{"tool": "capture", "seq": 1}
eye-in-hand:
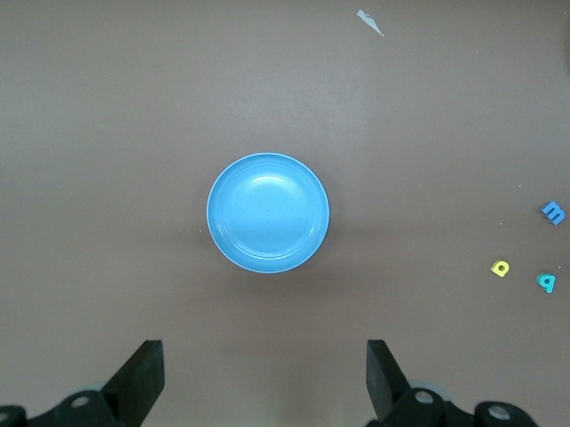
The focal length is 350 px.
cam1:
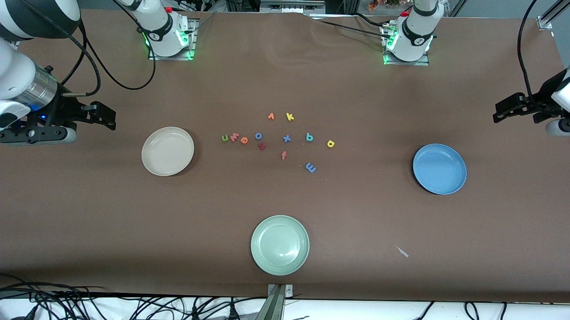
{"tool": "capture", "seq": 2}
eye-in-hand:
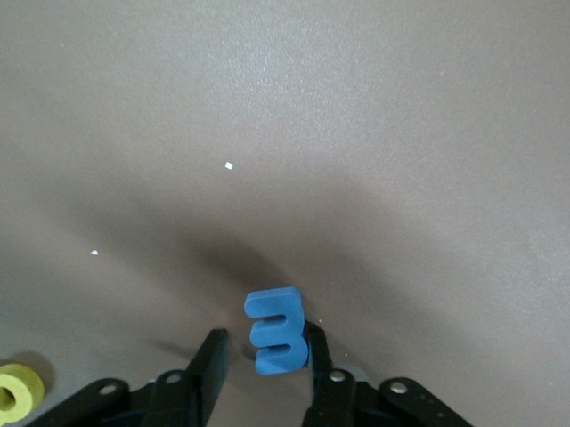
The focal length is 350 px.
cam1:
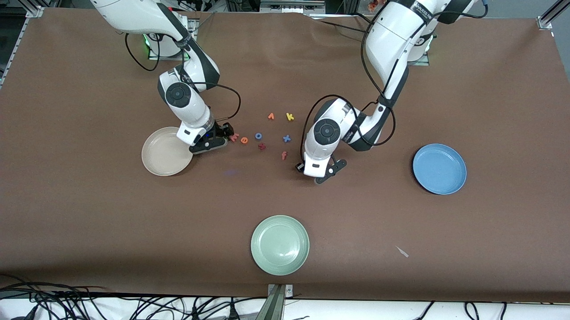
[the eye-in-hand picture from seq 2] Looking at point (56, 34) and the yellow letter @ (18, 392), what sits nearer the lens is point (56, 34).
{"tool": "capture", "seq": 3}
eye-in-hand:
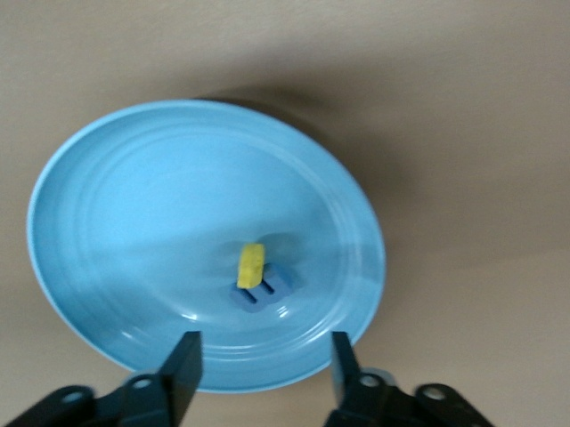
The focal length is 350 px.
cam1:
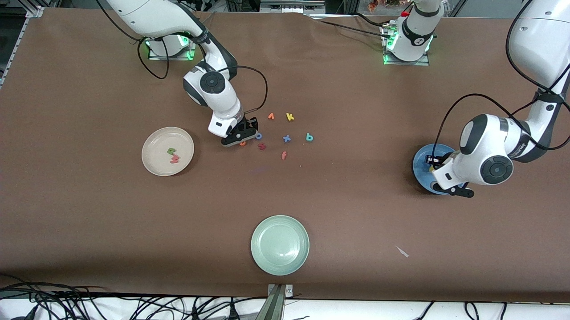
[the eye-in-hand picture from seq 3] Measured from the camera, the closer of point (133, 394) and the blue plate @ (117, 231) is point (133, 394).
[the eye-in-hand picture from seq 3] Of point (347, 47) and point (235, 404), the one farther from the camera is point (235, 404).
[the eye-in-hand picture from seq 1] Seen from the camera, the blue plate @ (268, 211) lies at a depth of 573 millimeters.
